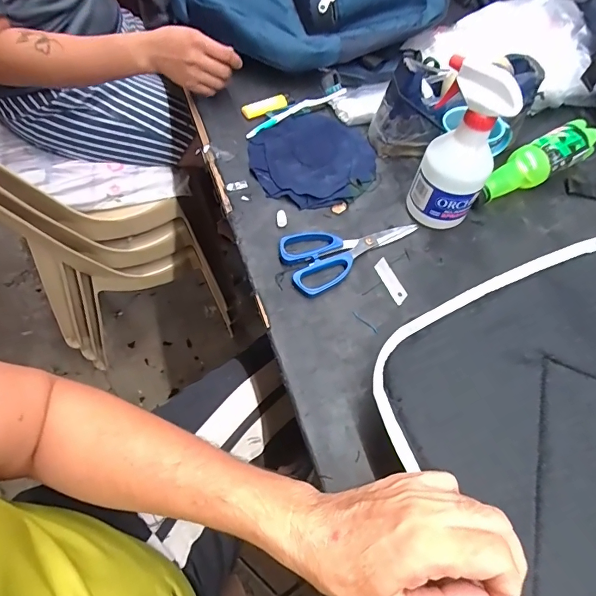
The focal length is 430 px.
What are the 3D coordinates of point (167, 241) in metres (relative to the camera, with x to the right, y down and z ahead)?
(-0.273, -0.118, 0.894)

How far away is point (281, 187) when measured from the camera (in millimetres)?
556

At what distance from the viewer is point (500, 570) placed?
24.9cm

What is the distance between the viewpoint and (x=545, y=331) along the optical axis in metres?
0.39

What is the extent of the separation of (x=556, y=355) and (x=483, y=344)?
0.209 ft

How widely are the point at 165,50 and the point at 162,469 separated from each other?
1.744 feet

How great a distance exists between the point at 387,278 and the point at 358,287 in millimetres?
40

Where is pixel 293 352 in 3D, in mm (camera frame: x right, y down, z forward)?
(-5, 57, 451)

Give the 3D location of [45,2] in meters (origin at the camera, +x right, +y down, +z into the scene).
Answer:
(-0.379, -0.444, 0.640)

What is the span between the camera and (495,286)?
15.99 inches

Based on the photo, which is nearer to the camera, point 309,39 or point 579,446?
point 579,446

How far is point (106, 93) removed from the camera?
725 mm

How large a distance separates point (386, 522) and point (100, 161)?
0.78m

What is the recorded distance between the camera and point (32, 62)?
0.58m

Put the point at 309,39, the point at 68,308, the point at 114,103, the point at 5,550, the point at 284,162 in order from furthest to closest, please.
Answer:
the point at 68,308, the point at 114,103, the point at 309,39, the point at 284,162, the point at 5,550

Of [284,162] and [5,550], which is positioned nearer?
[5,550]

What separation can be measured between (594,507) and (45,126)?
0.90 meters

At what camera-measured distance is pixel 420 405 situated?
14.45 inches

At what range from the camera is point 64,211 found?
737mm

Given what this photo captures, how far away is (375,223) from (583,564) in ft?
1.28

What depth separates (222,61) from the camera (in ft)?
1.96

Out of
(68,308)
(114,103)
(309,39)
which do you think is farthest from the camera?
(68,308)

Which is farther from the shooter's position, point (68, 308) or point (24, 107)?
point (68, 308)
